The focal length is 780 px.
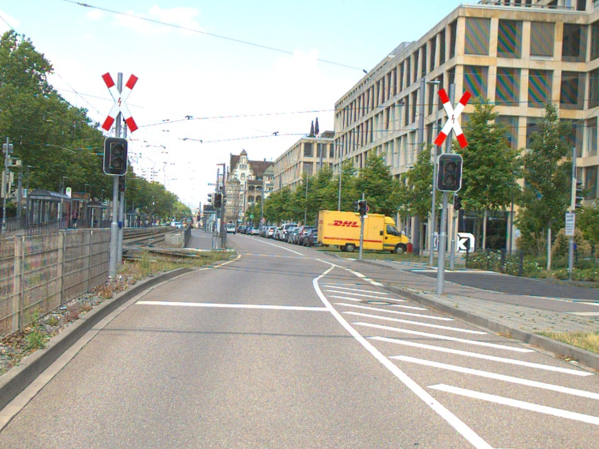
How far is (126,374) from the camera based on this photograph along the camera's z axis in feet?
24.7

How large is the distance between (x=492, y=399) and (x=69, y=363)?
423 cm

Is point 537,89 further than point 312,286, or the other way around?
point 537,89

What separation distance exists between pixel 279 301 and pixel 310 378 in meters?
7.44

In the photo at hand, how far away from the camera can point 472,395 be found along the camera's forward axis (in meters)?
7.12

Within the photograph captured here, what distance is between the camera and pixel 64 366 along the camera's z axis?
7814mm

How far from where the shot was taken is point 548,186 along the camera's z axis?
31.7m

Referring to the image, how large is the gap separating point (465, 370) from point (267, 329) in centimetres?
349

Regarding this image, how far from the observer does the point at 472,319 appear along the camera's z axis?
1354 centimetres

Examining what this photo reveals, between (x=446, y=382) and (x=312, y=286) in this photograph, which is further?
(x=312, y=286)

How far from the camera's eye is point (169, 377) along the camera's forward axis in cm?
750

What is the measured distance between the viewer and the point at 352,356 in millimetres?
8996

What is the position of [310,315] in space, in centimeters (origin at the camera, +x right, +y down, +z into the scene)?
(18, 143, 1289)

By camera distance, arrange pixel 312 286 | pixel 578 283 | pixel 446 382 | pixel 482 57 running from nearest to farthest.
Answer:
pixel 446 382 → pixel 312 286 → pixel 578 283 → pixel 482 57

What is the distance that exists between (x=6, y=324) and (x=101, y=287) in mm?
6492

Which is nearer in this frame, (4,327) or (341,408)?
(341,408)

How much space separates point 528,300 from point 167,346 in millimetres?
10134

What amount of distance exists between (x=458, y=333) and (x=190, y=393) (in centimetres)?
576

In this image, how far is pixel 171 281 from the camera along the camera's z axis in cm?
1866

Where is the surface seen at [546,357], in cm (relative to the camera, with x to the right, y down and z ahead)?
(292, 151, 947)

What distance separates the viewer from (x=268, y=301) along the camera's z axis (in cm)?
1508

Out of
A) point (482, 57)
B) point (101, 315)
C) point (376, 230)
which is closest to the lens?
point (101, 315)

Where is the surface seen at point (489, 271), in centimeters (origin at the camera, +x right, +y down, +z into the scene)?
(703, 168, 2950)
